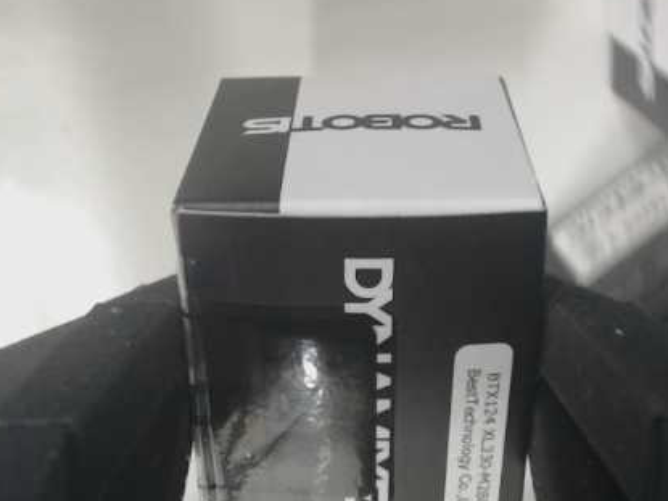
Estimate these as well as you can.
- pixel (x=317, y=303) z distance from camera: 12.9 cm.
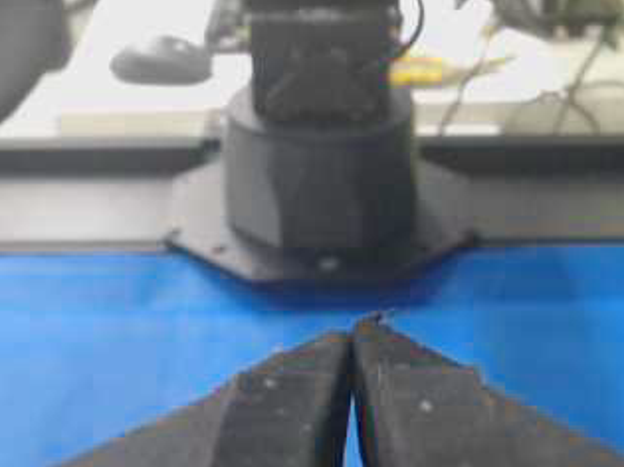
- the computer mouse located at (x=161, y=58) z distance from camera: 126.5 cm.
